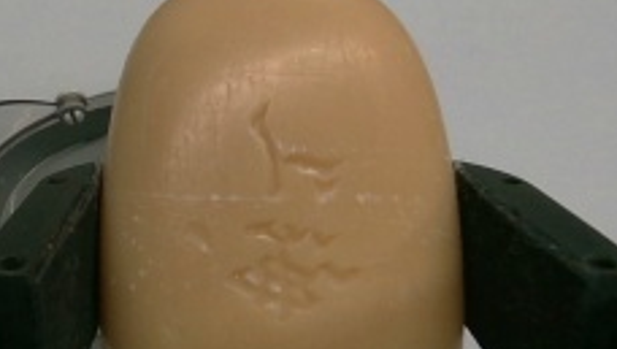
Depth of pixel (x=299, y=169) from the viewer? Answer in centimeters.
approximately 8.1 cm
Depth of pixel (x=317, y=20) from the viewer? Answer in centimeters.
approximately 8.9 cm
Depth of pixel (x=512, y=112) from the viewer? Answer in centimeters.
approximately 28.6 cm
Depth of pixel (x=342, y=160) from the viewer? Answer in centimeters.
approximately 8.3 cm
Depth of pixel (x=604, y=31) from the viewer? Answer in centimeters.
approximately 33.5 cm
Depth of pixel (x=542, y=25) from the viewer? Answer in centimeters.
approximately 32.8 cm
